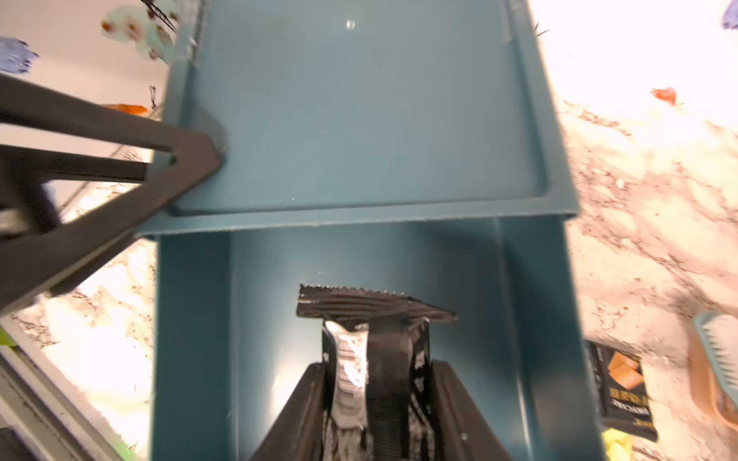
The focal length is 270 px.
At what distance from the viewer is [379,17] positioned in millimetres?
140

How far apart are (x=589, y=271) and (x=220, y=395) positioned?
0.38 meters

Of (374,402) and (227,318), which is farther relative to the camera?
(227,318)

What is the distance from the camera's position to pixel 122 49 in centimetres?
39.2

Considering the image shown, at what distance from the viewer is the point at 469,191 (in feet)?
0.37

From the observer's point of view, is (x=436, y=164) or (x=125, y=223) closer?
(x=125, y=223)

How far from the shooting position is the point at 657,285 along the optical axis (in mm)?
309

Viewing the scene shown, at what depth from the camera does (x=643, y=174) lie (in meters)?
0.34

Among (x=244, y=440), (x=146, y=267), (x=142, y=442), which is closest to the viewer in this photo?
(x=244, y=440)

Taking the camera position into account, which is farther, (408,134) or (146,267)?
(146,267)

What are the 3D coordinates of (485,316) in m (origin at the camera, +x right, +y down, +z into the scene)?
(0.073, 0.050, 0.169)

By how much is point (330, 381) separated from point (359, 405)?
0.01m

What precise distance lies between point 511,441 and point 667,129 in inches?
17.63

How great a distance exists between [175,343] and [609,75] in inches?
22.24

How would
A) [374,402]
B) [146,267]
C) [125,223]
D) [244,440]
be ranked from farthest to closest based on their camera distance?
[146,267] → [244,440] → [125,223] → [374,402]

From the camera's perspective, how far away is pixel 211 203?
0.380 ft

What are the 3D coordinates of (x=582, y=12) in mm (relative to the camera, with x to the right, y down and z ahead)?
(315, -300, 390)

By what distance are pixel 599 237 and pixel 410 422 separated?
0.37 meters

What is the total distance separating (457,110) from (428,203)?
46 mm

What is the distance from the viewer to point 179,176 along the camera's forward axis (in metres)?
0.10

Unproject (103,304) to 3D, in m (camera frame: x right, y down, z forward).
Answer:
(-0.326, 0.085, 0.334)

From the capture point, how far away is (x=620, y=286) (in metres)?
0.31

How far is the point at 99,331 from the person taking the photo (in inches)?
12.86
